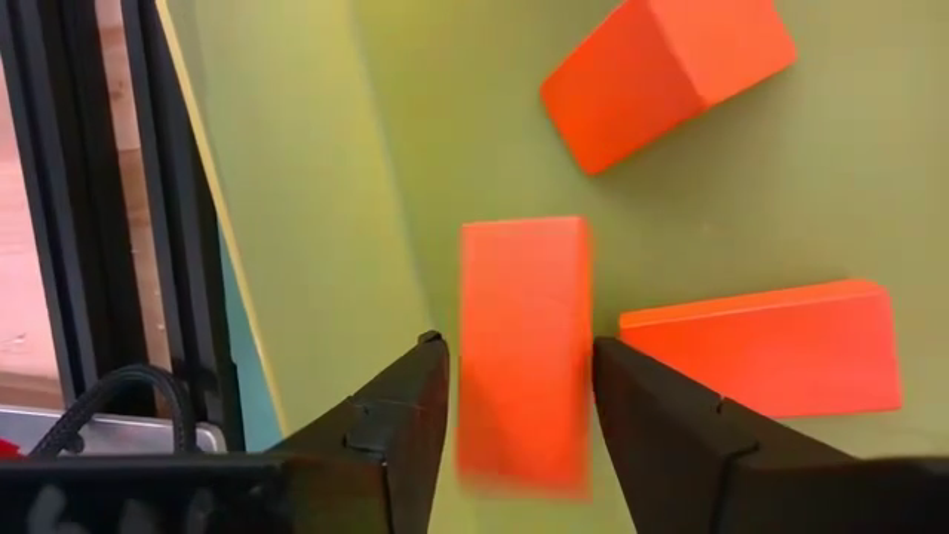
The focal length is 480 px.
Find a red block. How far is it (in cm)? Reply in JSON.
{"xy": [525, 261], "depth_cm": 10.1}
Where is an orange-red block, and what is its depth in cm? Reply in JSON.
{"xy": [676, 52], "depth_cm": 9.9}
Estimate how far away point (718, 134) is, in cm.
12.6
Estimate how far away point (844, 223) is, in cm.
12.2
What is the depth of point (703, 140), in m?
0.127
